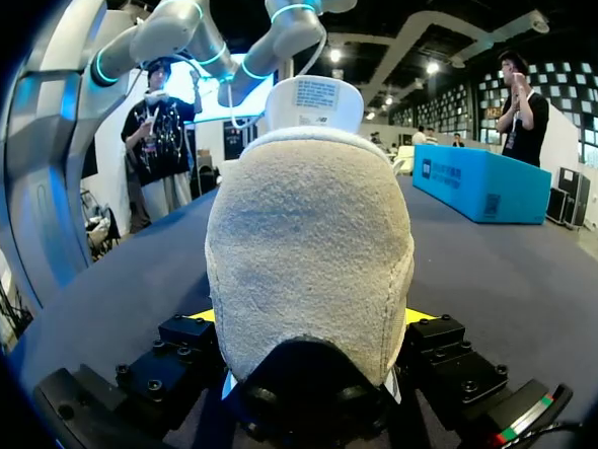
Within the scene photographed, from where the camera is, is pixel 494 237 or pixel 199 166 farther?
pixel 199 166

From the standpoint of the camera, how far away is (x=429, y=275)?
0.602ft

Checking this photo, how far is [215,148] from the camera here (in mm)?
4001

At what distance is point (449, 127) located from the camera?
16.800 ft

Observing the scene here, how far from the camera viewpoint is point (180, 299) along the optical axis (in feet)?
0.54

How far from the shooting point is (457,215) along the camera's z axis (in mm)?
348

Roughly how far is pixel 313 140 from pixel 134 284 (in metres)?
0.24

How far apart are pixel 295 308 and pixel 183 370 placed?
4.4 cm

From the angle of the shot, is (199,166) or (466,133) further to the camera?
(466,133)

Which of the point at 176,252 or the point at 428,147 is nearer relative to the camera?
the point at 176,252

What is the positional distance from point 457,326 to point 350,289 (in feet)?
0.19

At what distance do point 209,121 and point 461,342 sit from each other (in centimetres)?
204.6

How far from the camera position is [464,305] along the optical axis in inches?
5.25

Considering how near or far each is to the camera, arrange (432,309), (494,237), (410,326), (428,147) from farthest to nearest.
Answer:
(428,147) > (494,237) > (432,309) > (410,326)

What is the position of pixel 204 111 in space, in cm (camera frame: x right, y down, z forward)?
(-85.7, -99.7, 157.6)

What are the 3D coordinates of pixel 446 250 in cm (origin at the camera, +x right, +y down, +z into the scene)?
(18.8, 3.3, 22.5)

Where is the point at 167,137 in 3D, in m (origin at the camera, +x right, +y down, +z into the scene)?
(-0.886, -0.580, 1.145)

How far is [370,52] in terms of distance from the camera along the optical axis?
453.1cm

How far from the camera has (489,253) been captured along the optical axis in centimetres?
20.2

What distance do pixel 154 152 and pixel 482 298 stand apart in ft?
5.18

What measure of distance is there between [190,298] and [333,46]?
22.999 ft

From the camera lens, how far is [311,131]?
0.205 ft

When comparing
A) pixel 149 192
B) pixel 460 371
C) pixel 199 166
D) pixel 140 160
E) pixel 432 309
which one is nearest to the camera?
pixel 460 371
